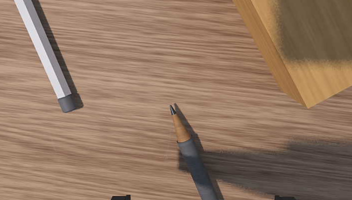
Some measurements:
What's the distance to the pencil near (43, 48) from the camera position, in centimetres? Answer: 15.6 centimetres or so.
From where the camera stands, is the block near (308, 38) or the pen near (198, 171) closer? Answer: That would be the block.
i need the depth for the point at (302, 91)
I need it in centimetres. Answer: Roughly 12.8 centimetres from the viewpoint.
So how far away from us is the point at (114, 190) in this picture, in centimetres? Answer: 18.9 centimetres or so.
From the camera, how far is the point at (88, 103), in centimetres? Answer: Approximately 17.3 centimetres.
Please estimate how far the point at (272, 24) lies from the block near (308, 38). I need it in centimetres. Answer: 1.7 centimetres
